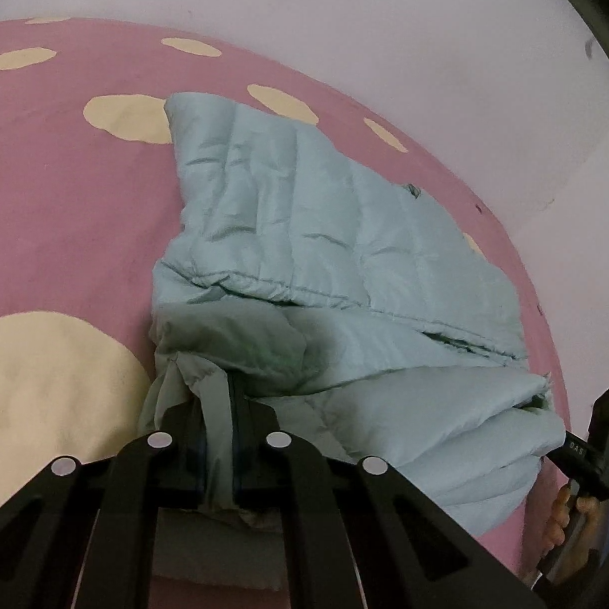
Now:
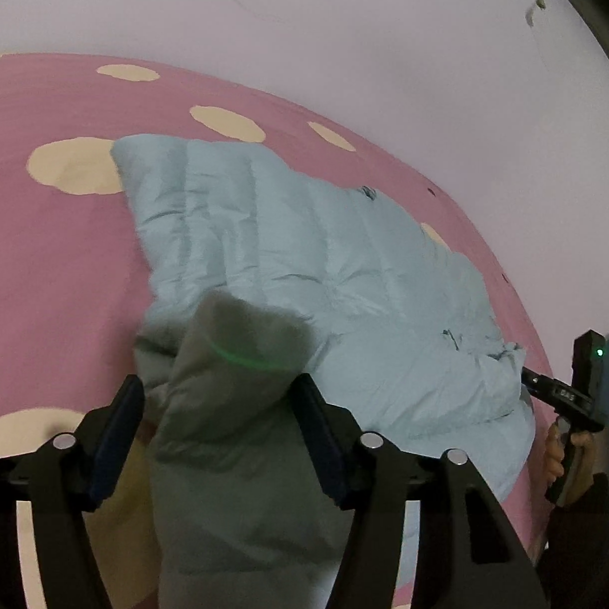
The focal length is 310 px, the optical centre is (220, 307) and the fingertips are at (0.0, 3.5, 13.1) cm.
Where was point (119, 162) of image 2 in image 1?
[170, 114]
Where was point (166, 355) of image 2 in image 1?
[184, 277]
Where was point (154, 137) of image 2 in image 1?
[207, 95]
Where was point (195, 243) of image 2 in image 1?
[231, 183]
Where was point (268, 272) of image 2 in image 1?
[298, 227]
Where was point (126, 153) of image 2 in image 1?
[178, 104]
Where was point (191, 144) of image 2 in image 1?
[241, 107]
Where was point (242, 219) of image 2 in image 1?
[280, 176]
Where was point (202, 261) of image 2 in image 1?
[235, 199]
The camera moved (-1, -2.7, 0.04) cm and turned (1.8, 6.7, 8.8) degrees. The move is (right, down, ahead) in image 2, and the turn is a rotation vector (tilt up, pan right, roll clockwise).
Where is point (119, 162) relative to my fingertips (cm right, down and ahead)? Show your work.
In image 1: (170, 114)
Lens distortion: too large to triangulate
Depth by eye ≈ 19.9 cm
Right of the camera ≈ -7.4 cm
Down from the camera ≈ -10.5 cm
From the fingertips = (right, down, depth) − fingertips = (-7.4, -10.5, 19.9) − (0.0, 3.5, 13.1) = (-7.4, -14.0, 6.8) cm
Between the fingers? no
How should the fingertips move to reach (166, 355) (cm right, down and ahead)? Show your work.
In image 1: (184, 277)
Lens distortion: small
With the camera's turn undone = (184, 277) rotated by (-1.8, -6.7, -8.8) degrees = (143, 295)
Shift in y = 295 − 355 = -60 px
Pixels from centre = 295 − 307 = -12 px
Depth = (focal length × move down − pixels from centre × move ahead) ÷ shift = (310 × (-2.7) − (-12) × 0.04) ÷ (-60) = (-837 − (-0.48)) ÷ (-60) = -836.52 ÷ (-60) = 13.9 cm
Right of the camera = (x − centre x) × depth ÷ focal length = (166 − 220) × 13.9 ÷ 310 = -2.4 cm
Down from the camera = (y − centre y) × depth ÷ focal length = (355 − 307) × 13.9 ÷ 310 = 2.2 cm
From the fingertips = (right, down, depth) − fingertips = (-2.4, 2.2, 13.9) − (0.0, 3.5, 13.1) = (-2.4, -1.3, 0.8) cm
Between the fingers? maybe
